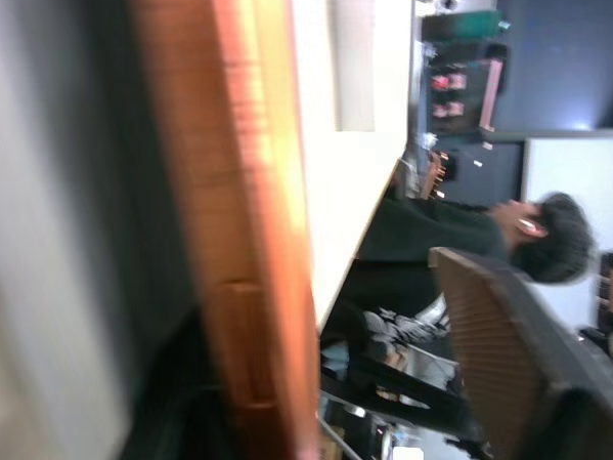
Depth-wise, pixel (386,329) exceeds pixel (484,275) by 926 millimetres.
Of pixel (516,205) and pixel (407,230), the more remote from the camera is pixel (516,205).
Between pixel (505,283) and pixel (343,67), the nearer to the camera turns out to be pixel (505,283).
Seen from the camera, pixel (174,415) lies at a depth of 60 millimetres.
